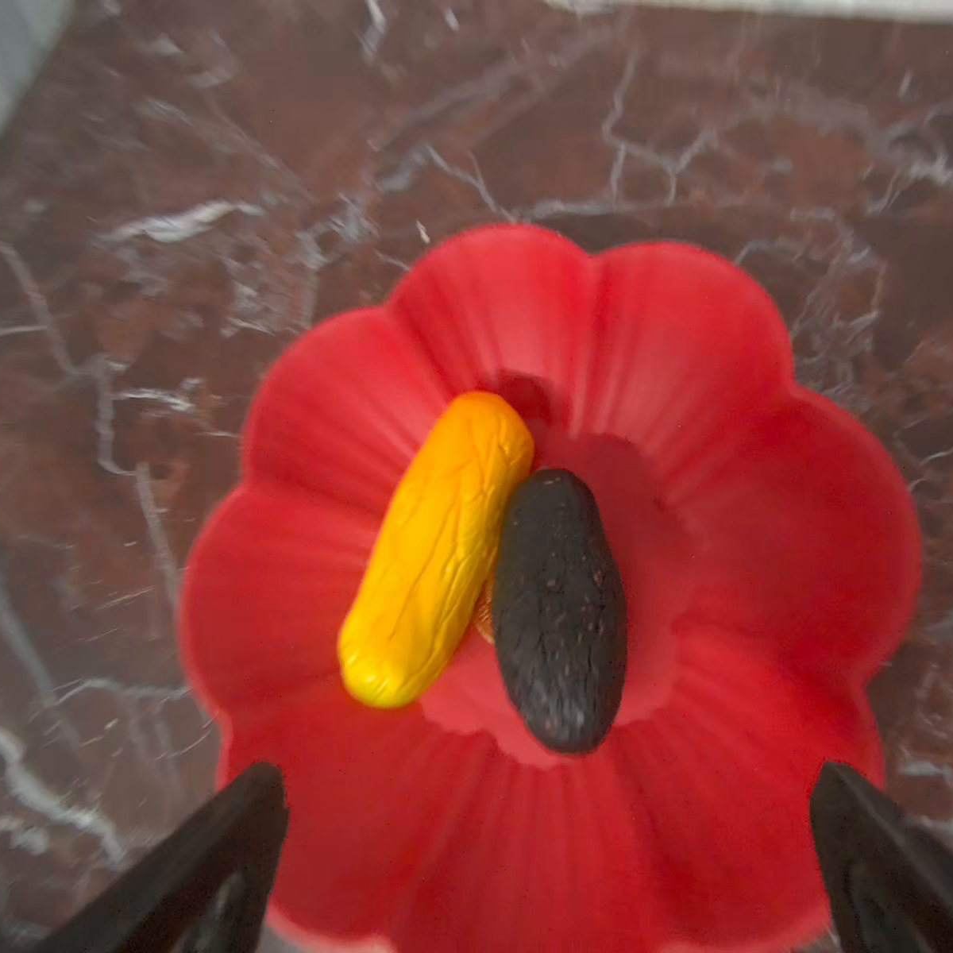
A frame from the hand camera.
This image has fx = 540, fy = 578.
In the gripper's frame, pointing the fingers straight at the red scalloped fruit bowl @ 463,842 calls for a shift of 2.6 cm to the left and 10.8 cm down.
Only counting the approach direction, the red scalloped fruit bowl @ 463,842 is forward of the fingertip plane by 5.6 cm.
